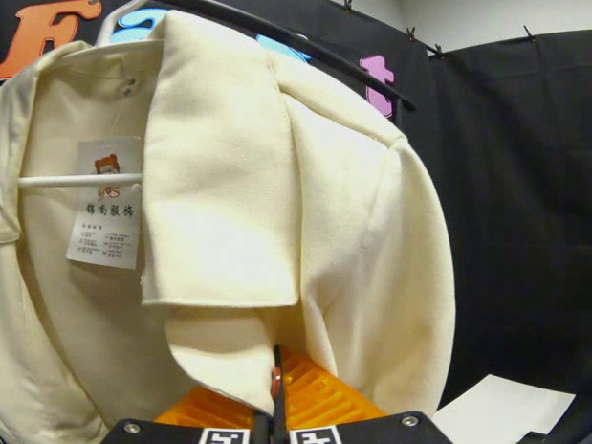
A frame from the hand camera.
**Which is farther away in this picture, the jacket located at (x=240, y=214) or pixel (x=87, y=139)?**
pixel (x=87, y=139)

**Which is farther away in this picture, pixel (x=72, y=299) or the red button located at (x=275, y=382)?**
pixel (x=72, y=299)

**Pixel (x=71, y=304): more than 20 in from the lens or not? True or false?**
false

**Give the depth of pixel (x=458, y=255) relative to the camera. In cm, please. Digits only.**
115.7

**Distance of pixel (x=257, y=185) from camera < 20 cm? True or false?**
true

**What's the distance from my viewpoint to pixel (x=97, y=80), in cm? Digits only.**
16.7

